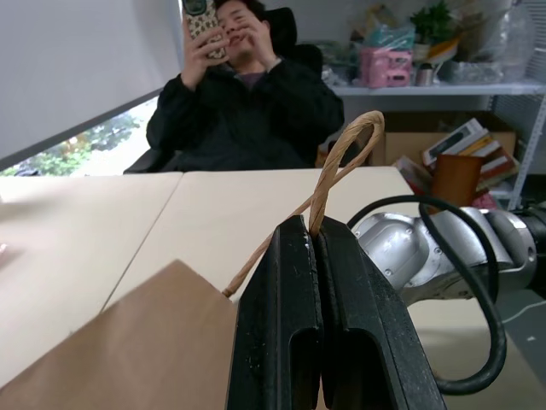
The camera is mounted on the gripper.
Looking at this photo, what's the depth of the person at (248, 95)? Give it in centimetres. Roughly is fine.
Approx. 93 centimetres
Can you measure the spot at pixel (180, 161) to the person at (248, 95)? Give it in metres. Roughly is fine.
Approx. 0.26 metres
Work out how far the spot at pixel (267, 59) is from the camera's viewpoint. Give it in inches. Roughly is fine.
Approx. 32 inches
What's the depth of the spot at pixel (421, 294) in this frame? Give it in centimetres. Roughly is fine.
Approx. 22 centimetres
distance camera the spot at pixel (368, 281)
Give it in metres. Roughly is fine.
Approx. 0.07 metres
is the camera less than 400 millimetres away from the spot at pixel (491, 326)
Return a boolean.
True
